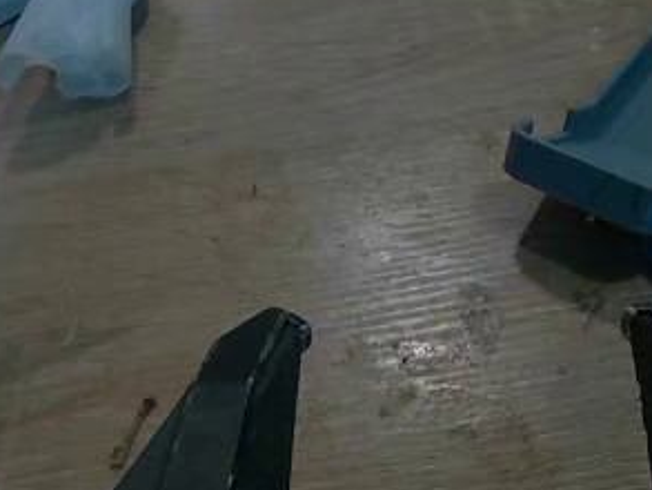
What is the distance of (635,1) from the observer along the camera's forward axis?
309 mm

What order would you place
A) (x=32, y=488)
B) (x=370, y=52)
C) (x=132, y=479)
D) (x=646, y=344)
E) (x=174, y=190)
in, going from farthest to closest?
(x=370, y=52)
(x=174, y=190)
(x=32, y=488)
(x=646, y=344)
(x=132, y=479)

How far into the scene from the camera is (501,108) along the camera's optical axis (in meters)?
0.277

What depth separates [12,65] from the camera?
29.8cm

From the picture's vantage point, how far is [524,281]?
8.80 inches

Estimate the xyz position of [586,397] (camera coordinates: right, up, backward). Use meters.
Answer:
(0.057, -0.033, -0.195)

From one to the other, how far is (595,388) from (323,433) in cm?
6.1

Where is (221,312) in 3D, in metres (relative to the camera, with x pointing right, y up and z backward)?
(-0.026, -0.017, -0.235)

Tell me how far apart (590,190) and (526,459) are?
6.5cm

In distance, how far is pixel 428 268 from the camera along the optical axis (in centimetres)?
23.3

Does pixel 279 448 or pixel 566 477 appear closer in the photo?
pixel 279 448

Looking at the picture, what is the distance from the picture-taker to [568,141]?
24.7cm

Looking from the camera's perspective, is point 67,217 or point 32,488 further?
point 67,217

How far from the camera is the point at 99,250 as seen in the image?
26.1 cm

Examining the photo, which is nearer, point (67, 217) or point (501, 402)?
point (501, 402)

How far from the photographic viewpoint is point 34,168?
0.296 metres

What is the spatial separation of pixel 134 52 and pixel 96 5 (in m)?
0.029

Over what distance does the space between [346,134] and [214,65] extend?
0.226ft

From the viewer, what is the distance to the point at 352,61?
0.310 meters

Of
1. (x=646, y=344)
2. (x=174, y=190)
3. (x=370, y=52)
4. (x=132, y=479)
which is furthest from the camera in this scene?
(x=370, y=52)

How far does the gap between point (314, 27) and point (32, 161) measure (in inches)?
4.27

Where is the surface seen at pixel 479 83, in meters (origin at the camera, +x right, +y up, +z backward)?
(0.050, 0.052, -0.289)

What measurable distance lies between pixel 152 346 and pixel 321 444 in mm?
56
